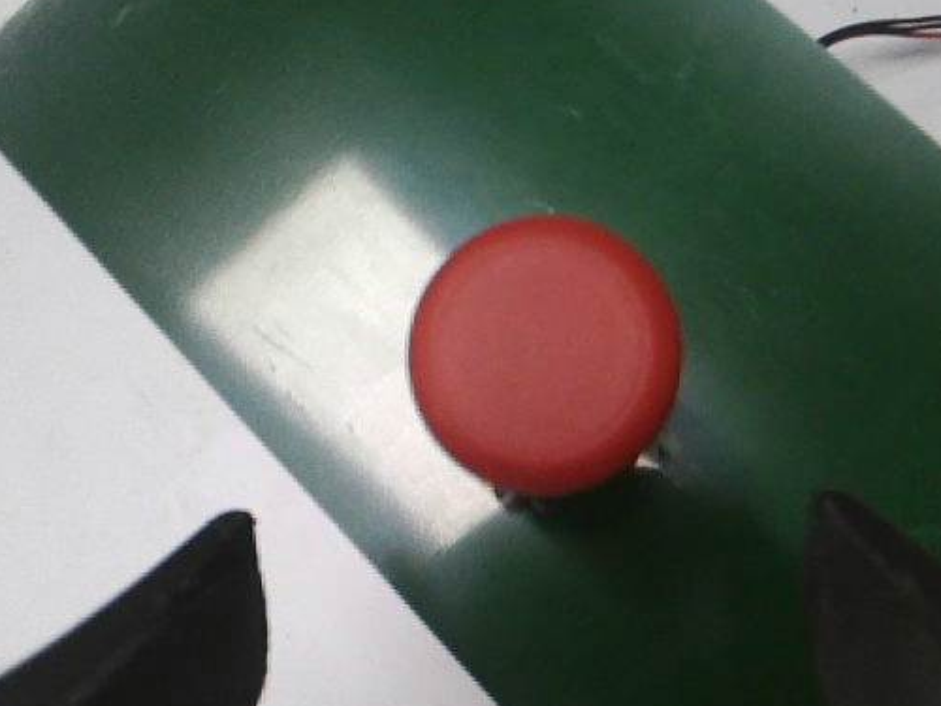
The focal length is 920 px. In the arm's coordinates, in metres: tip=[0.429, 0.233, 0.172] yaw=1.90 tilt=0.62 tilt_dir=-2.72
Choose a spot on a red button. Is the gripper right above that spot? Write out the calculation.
Red button: at (546, 351)
Going straight down, the gripper lands at: (576, 572)
Error right in the image ≈ 0.001 m
Error up in the image ≈ 0.027 m
Image right, in the arm's axes = (cos(yaw), sin(yaw)) = (cos(1.90), sin(1.90)) = (-0.323, 0.946)
Image up, in the arm's axes = (-sin(yaw), cos(yaw)) = (-0.946, -0.323)
Move = error right · image right + error up · image up = 0.001 · (-0.323, 0.946) + 0.027 · (-0.946, -0.323) = (-0.026, -0.008) m
Target = tip + move = (0.429, 0.233) + (-0.026, -0.008) = (0.403, 0.225) m
Length of the move = √((-0.026)² + (-0.008)²) = 0.027 m
Lined up (within 0.02 m)? 0.027 ≥ 0.02, so no
